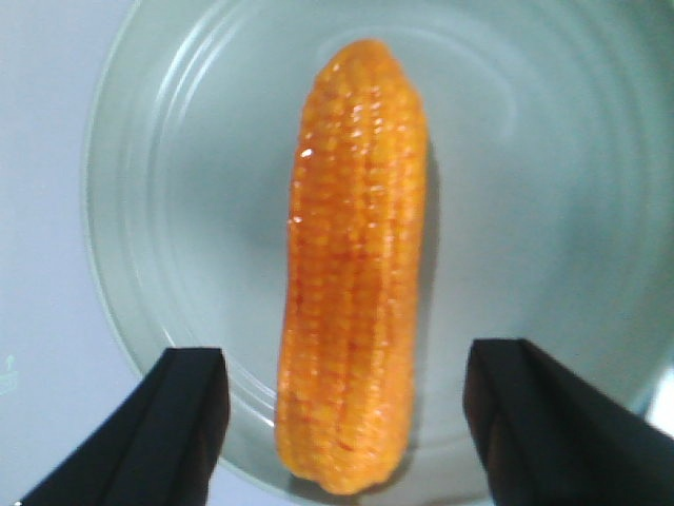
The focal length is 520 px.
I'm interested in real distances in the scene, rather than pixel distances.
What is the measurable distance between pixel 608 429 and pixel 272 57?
0.499ft

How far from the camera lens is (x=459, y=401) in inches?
6.83

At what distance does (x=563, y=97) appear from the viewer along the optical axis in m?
0.154

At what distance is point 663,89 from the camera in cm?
13.4

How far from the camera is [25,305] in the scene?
0.242 meters

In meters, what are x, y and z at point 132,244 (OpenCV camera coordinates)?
(-0.077, 0.001, 0.199)

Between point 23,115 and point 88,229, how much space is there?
81 mm

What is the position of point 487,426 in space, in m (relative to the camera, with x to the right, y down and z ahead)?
(0.030, 0.037, 0.103)

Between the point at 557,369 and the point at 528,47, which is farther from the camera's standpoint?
the point at 528,47

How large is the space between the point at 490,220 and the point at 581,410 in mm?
87

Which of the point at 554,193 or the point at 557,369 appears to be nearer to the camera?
the point at 557,369

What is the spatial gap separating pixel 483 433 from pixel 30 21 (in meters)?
0.241

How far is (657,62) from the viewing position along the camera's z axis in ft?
0.439

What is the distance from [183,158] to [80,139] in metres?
0.058

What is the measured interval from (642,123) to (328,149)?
3.38 inches

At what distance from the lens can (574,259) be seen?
0.517ft

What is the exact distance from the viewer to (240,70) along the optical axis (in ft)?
0.610

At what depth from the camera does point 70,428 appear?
9.46 inches

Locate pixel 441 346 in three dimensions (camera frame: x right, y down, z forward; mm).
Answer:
(36, 36, 175)

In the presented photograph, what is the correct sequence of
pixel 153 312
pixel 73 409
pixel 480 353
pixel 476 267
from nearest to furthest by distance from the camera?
pixel 480 353 → pixel 476 267 → pixel 153 312 → pixel 73 409

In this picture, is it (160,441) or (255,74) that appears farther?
(255,74)

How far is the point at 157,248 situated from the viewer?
8.00 inches

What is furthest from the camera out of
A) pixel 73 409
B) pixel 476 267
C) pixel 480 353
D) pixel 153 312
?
pixel 73 409
